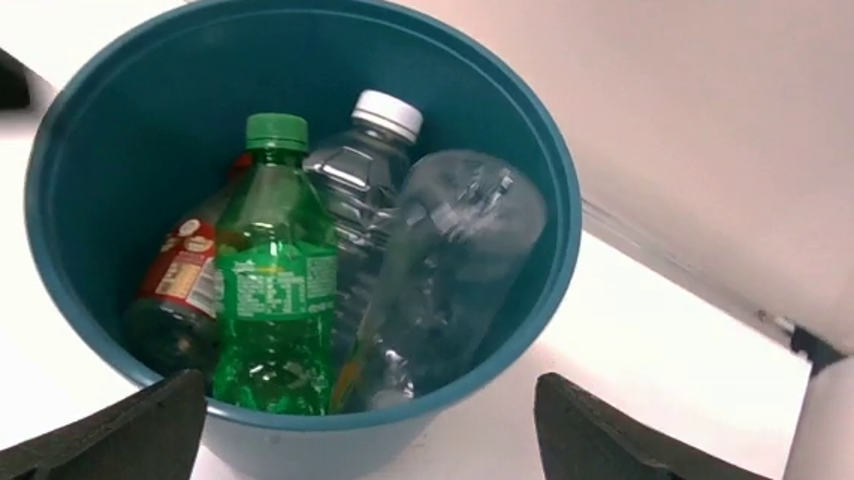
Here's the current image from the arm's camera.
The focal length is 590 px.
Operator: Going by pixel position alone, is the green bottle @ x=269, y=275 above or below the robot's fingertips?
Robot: Above
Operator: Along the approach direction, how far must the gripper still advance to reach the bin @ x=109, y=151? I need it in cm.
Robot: About 15.8 cm
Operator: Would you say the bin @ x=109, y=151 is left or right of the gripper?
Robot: Left
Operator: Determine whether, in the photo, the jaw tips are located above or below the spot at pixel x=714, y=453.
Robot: Above
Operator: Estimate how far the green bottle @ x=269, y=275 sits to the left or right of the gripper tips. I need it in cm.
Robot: 5.1 cm left
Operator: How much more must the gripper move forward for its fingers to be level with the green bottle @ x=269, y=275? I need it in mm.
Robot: About 106 mm
